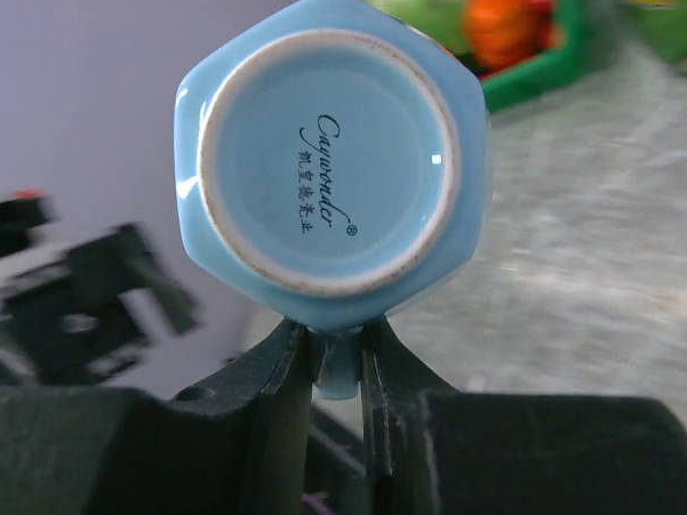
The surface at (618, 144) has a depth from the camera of 38.3 cm.
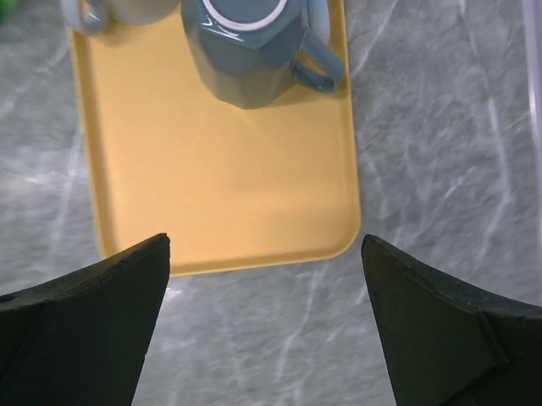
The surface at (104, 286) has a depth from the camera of 9.3 cm.
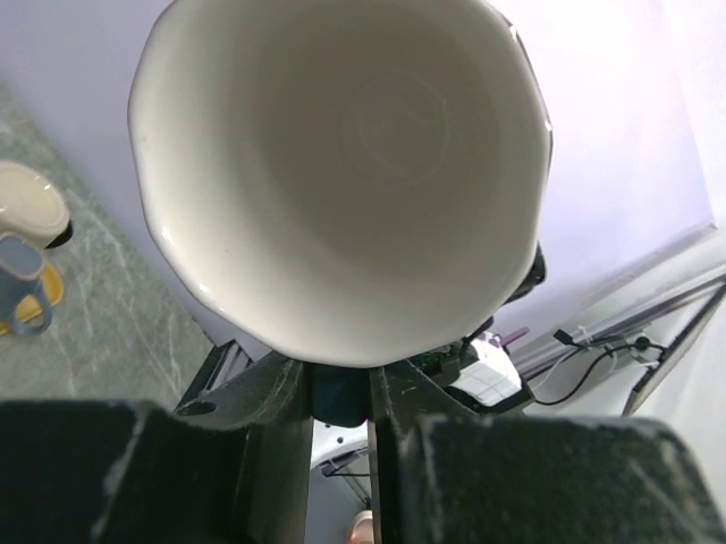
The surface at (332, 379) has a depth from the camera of 12.0 cm.
